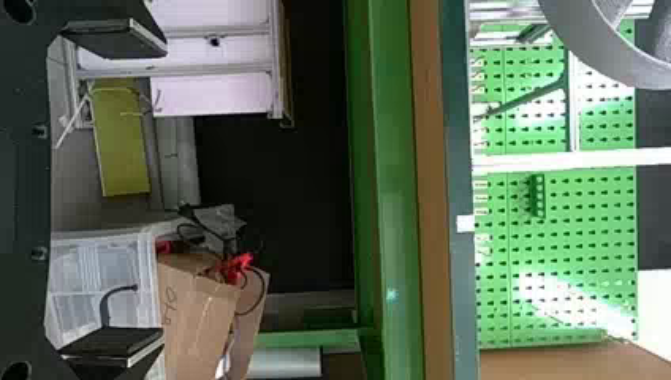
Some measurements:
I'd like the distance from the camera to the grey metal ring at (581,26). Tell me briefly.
Close to 11.9 inches.
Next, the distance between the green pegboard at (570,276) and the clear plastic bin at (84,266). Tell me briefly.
Approximately 60.7 inches.
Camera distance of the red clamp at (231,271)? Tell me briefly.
Approximately 30.5 inches.
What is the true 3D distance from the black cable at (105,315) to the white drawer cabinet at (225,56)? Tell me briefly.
I'd say 25.7 inches.
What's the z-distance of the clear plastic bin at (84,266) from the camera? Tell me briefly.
It's about 26.7 inches away.
